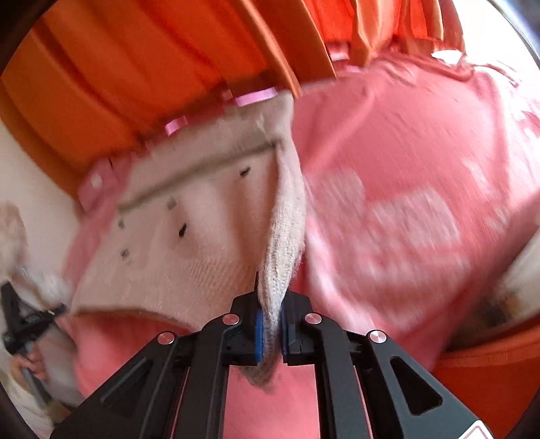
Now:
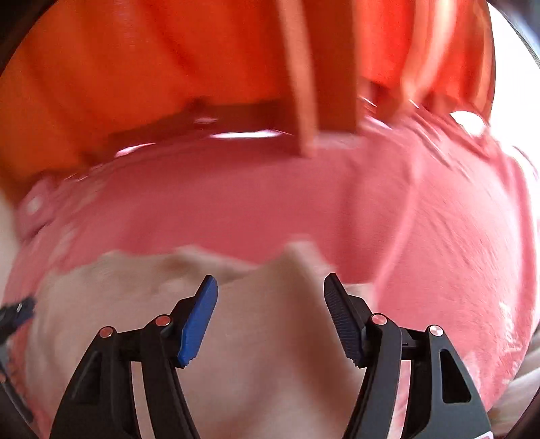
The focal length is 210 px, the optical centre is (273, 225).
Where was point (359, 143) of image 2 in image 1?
[333, 84]
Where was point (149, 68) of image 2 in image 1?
[178, 67]
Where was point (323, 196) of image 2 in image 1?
[299, 116]
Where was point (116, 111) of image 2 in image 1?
[161, 99]
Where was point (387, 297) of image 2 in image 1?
[336, 155]
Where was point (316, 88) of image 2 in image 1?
[291, 55]
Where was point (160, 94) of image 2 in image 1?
[191, 82]
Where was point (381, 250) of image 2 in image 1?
[334, 133]
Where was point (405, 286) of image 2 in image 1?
[350, 148]
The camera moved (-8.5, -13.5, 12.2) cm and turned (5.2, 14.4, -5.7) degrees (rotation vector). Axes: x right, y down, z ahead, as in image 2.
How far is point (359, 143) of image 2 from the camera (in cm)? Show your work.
In image 1: (333, 84)
Lens distortion: too large to triangulate
Estimated depth ~ 31.7 cm
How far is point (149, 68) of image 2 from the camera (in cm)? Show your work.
In image 1: (178, 67)
Lens distortion: too large to triangulate
Estimated depth ~ 24.4 cm
